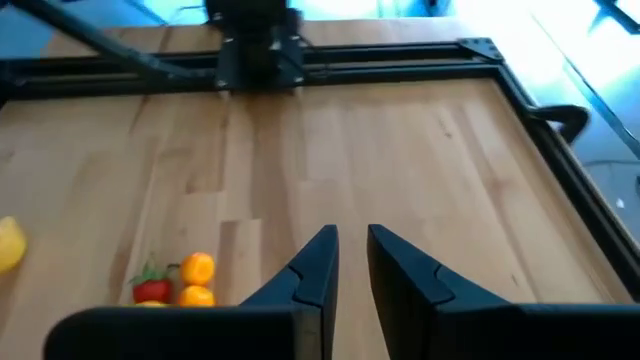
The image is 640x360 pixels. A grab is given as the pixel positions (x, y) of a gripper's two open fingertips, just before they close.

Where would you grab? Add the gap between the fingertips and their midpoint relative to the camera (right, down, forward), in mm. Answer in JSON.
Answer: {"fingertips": [[544, 100], [560, 132]], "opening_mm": 63, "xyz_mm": [305, -86, 433]}

